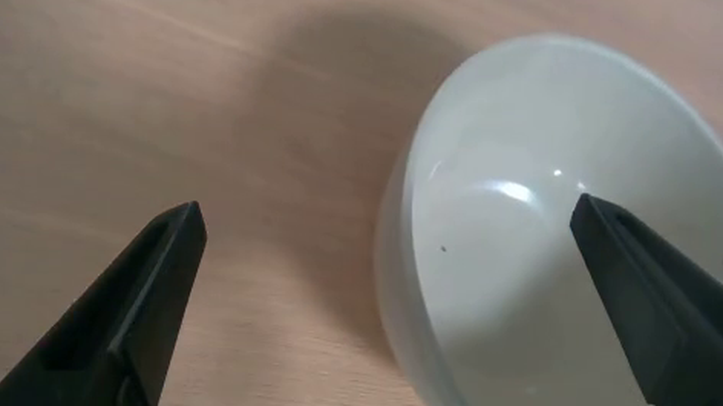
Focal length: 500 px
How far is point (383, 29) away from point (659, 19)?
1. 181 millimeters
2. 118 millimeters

1. 181 millimeters

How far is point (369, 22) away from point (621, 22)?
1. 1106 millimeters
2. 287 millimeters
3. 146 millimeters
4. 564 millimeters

3. 146 millimeters

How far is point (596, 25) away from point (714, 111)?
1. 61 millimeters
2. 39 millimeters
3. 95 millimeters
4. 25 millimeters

3. 95 millimeters

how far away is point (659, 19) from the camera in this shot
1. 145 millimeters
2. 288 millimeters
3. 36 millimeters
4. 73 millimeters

2. 288 millimeters

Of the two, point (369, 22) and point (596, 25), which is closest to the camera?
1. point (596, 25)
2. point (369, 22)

2. point (369, 22)

